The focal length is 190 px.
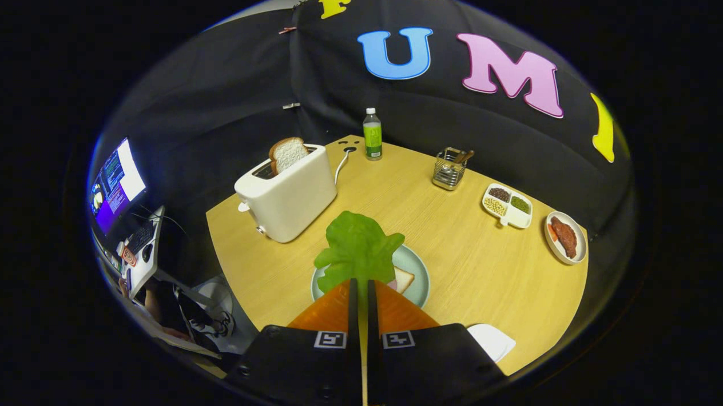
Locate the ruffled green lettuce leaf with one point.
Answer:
(359, 251)

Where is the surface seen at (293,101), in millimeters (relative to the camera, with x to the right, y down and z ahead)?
(-414, -705, 925)

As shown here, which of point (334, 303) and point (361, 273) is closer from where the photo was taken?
point (334, 303)

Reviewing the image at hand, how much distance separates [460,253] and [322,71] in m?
1.065

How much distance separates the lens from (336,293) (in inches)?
4.61

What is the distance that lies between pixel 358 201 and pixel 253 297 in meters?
0.362

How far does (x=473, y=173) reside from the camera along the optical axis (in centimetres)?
54.0

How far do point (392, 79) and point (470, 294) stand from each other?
0.809m

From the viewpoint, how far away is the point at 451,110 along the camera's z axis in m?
0.516

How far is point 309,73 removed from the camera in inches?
30.51

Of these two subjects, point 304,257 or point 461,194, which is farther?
point 461,194

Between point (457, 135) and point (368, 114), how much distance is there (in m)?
0.322

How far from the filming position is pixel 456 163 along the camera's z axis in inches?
16.36

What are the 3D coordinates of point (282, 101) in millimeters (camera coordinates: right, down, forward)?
(-463, -684, 870)

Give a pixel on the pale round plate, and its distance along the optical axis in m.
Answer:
(416, 269), 0.299 m

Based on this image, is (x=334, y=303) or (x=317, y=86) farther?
(x=317, y=86)

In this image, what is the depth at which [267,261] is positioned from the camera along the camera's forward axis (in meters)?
0.347

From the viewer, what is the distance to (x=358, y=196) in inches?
19.68

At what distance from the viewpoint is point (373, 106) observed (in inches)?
28.26
